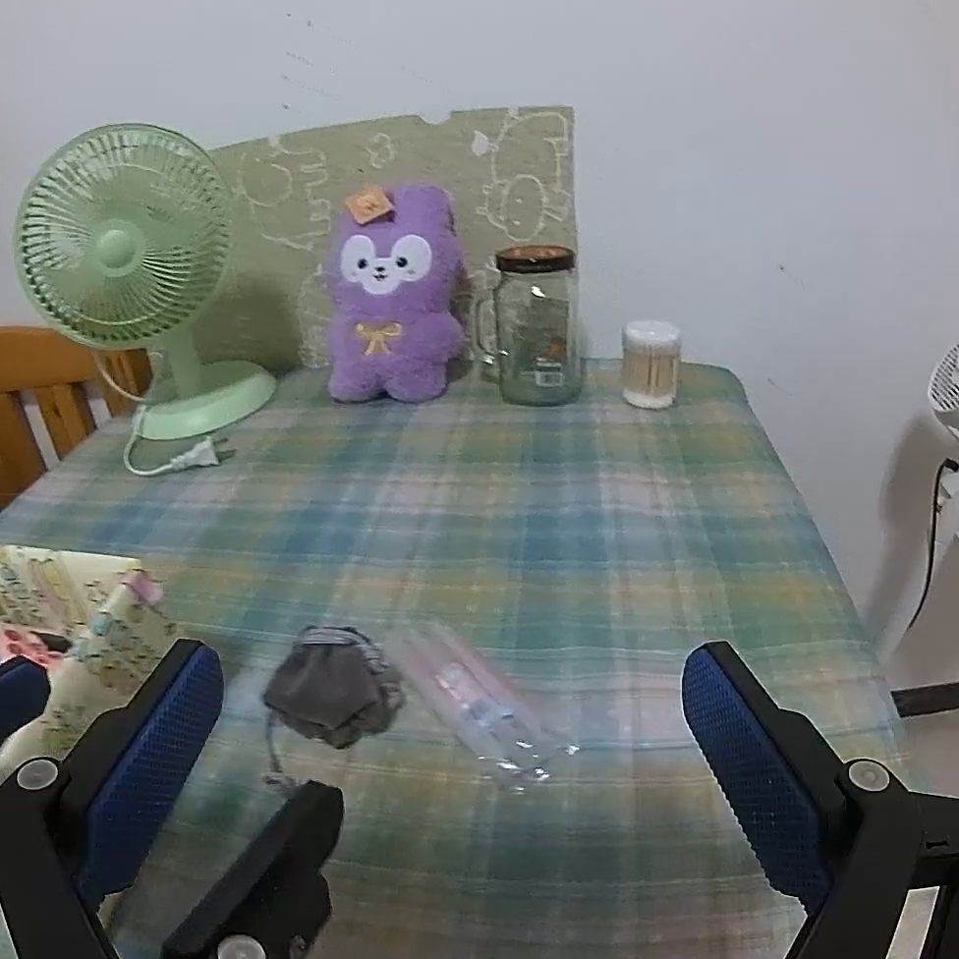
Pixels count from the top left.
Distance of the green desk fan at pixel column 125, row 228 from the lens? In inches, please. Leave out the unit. 17.1
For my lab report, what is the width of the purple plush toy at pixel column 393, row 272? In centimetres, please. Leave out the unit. 12.1
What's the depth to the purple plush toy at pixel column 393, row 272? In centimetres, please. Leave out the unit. 55.4
